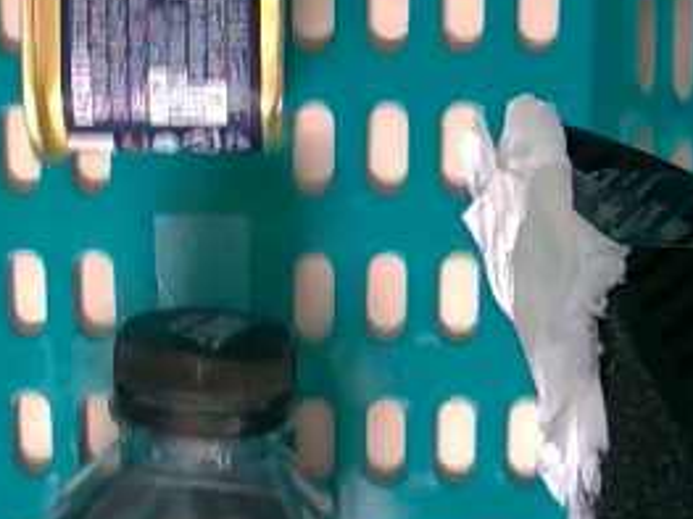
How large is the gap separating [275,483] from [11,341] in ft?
0.283

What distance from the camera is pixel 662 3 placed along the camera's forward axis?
21.9 centimetres

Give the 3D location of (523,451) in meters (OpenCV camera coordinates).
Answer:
(0.045, 0.049, 0.277)

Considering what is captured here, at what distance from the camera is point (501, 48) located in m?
0.251

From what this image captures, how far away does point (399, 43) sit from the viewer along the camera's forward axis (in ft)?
0.819

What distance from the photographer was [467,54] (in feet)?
0.823

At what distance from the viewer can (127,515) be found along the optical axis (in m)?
0.220

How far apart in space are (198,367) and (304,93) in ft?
0.248

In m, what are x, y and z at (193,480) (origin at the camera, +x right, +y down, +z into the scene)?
(-0.033, 0.047, 0.223)

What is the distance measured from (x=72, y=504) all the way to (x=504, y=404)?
112mm

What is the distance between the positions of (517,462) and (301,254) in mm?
79

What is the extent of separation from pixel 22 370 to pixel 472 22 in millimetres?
147

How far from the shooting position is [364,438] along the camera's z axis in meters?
0.275

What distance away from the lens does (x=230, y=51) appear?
19.9 centimetres

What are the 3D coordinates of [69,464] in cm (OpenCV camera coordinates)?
(-7.4, 5.4, 27.6)

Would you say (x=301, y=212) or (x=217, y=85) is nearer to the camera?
(x=217, y=85)

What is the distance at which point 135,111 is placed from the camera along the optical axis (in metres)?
0.202

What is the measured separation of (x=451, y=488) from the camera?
0.916 ft

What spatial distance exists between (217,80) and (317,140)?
0.058m
